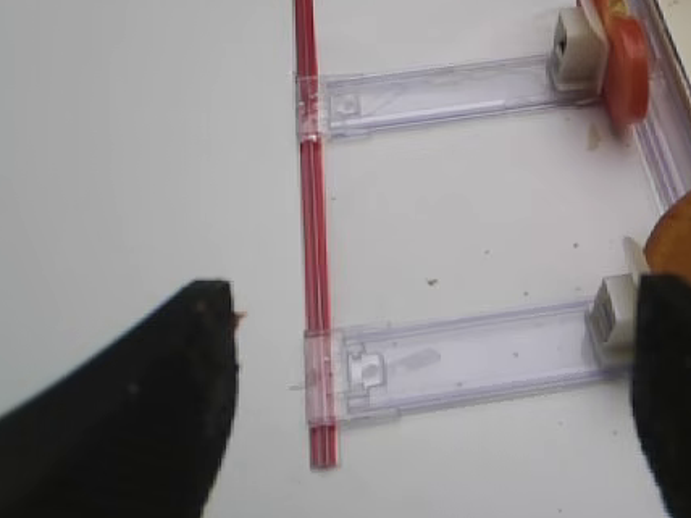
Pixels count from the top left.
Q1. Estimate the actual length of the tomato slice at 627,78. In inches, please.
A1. 2.0

